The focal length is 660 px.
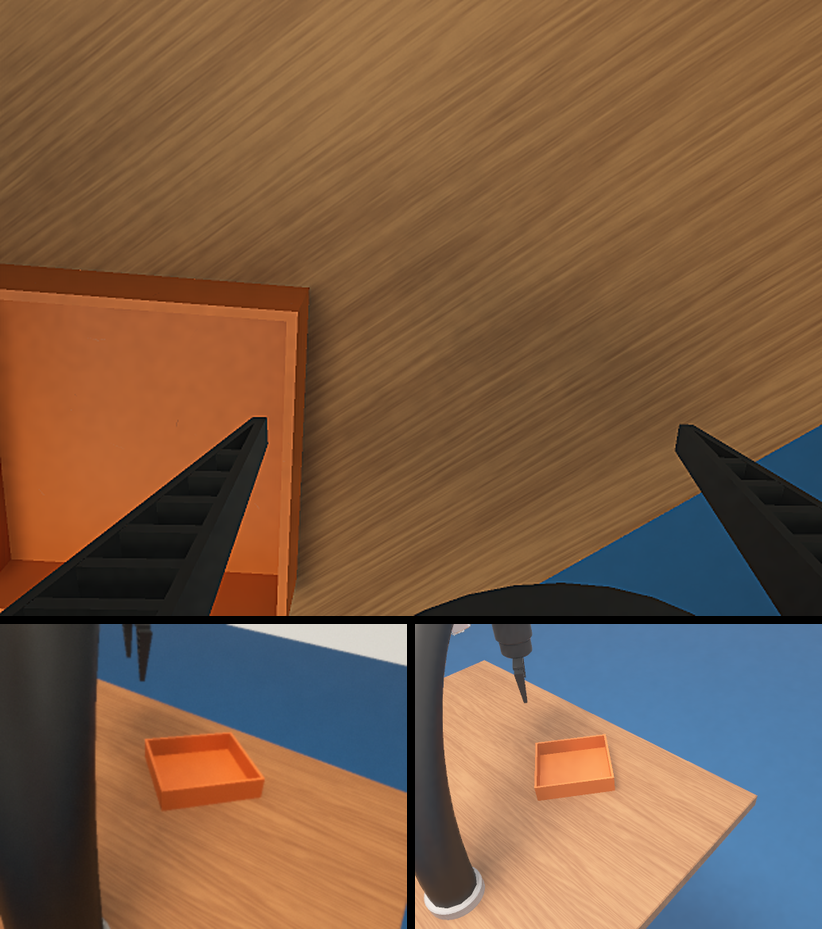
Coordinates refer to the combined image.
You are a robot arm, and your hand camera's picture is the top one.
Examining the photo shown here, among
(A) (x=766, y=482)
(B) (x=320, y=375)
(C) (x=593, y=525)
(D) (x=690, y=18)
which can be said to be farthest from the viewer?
(C) (x=593, y=525)

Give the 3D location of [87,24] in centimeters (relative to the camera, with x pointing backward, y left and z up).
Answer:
(-26.3, 12.8, 11.2)

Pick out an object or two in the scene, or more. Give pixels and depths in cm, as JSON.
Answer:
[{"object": "tray", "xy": [145, 415], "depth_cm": 31.0}]

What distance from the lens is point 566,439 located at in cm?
32.2

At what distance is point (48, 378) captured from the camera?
11.96 inches

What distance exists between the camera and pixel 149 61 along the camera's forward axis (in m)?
0.267

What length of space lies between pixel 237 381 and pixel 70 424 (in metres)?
0.082

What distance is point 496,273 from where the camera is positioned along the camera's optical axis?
296 millimetres

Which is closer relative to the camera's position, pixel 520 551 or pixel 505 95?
pixel 505 95

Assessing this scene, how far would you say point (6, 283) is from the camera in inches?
10.45

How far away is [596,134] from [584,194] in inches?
1.00

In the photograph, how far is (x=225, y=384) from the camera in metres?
0.306

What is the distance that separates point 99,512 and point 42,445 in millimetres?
43

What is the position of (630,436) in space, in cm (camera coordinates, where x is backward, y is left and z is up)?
(-32.2, -10.7, -6.3)

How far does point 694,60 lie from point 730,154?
0.043 meters

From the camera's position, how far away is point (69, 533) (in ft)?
1.077

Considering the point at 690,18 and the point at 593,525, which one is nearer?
the point at 690,18

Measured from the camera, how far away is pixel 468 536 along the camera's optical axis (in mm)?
337
